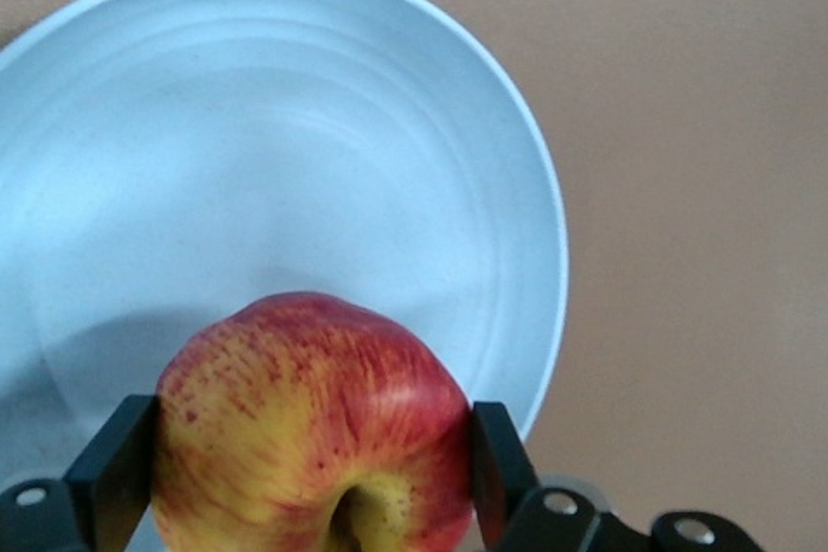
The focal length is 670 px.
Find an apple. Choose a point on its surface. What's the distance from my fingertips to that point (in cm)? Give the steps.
Where the fingertips would meet: at (314, 451), depth ≈ 16.4 cm
Apple: at (312, 450), depth ≈ 12.6 cm
Ahead = object depth - fingertip depth = 12.6 - 16.4 = -3.8 cm
Right of the fingertips ≈ 0.2 cm
Down from the fingertips ≈ -1.5 cm
Distance = √(ahead² + right² + down²) = √((-3.8)² + 0.2² + (-1.5)²) = 4.1 cm
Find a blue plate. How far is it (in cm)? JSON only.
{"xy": [57, 192], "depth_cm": 17.1}
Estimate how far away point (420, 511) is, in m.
0.141
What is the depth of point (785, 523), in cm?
36.2
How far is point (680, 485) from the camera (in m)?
0.316
